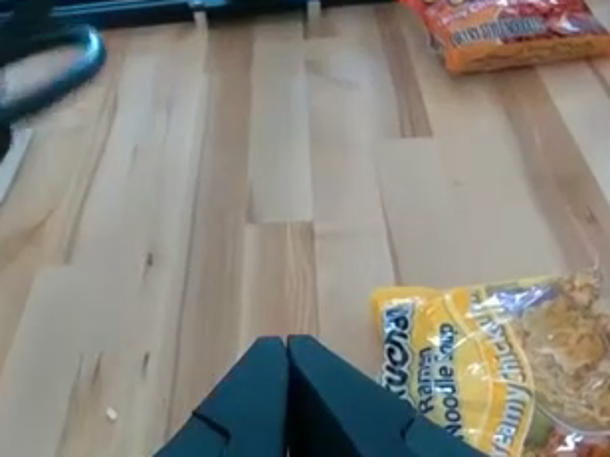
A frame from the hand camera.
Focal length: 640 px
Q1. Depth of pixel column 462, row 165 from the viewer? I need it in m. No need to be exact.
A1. It's about 0.44 metres away.

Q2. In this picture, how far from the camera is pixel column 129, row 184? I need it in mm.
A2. I'd estimate 445 millimetres.

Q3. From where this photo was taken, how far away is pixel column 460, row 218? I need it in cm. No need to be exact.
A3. Pixel column 460, row 218 sits about 41 centimetres away.

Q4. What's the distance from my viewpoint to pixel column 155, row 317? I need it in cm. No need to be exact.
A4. The depth is 36 centimetres.

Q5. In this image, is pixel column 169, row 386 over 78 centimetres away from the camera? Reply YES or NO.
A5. NO.

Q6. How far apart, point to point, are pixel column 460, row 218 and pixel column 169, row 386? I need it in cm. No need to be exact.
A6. Estimated: 20 centimetres.

